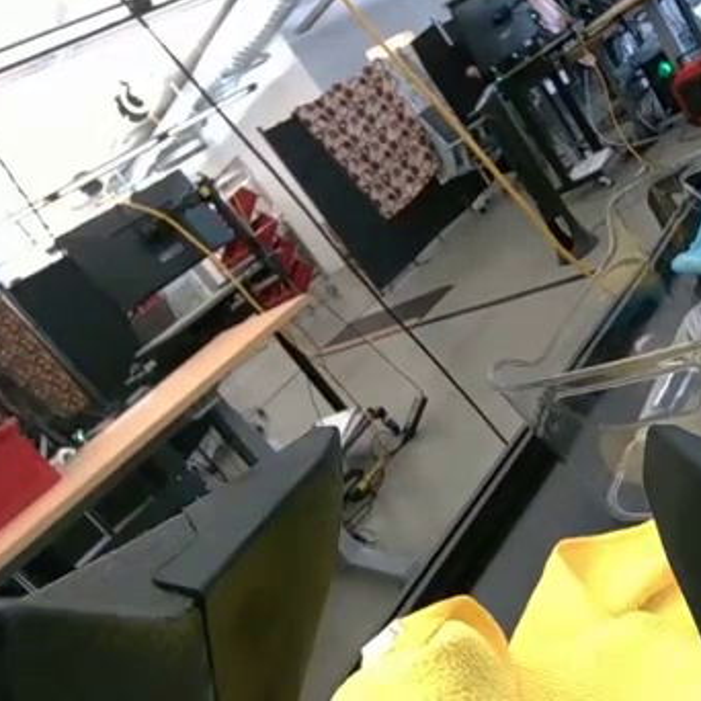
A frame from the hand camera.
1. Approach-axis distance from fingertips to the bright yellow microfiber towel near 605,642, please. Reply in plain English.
About 10.3 cm, forward only.
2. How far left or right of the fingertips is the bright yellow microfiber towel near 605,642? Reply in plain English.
Around 4.9 cm right.
